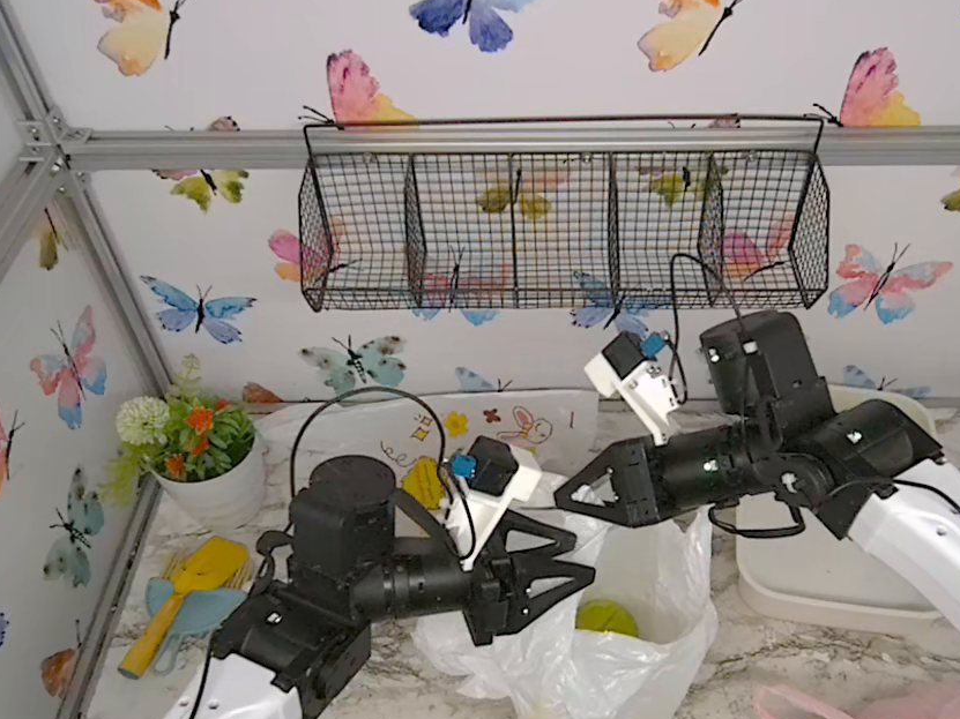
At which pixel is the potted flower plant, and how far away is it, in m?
(194, 446), 0.976 m
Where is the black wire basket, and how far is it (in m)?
(416, 215), 0.997 m
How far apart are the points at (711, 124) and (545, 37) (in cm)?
20.6
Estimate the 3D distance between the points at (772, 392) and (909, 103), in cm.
56.1
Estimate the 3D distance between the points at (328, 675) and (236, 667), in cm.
5.7
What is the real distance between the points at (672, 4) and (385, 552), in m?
0.634
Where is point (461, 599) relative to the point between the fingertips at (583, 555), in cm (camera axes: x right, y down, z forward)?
-9.2, 2.8, -5.5
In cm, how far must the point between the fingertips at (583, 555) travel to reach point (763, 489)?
15.0
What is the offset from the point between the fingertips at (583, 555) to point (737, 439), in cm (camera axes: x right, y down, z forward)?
10.8, -8.9, -6.5
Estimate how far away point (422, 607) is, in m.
0.630
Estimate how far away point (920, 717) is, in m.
0.771
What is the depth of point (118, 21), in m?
0.869
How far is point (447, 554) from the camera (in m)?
0.634
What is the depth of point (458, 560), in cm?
63.3
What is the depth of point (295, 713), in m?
0.537
